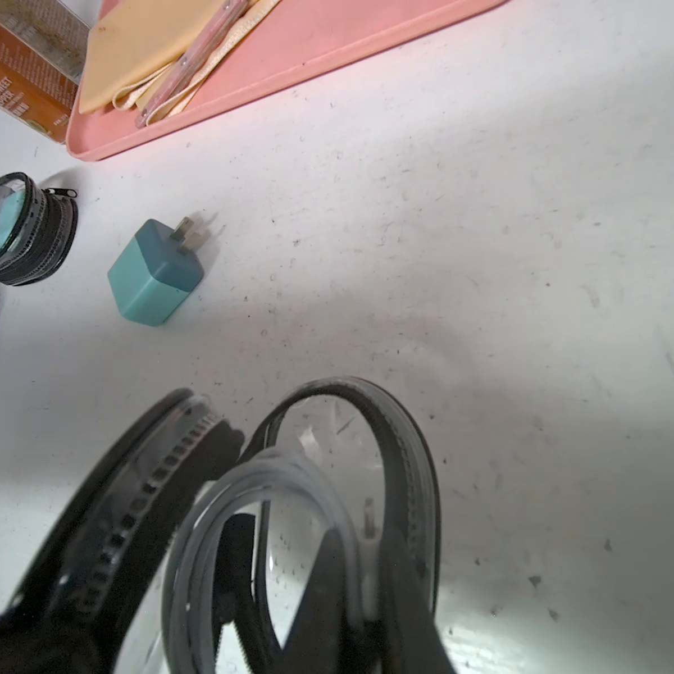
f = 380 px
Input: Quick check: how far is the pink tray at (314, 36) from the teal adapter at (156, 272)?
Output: Estimated: 16.4 cm.
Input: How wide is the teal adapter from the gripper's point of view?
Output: Probably around 4.5 cm.
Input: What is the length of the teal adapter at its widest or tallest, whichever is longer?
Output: 7.1 cm end to end.
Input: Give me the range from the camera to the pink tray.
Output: Roughly 23.2 cm.
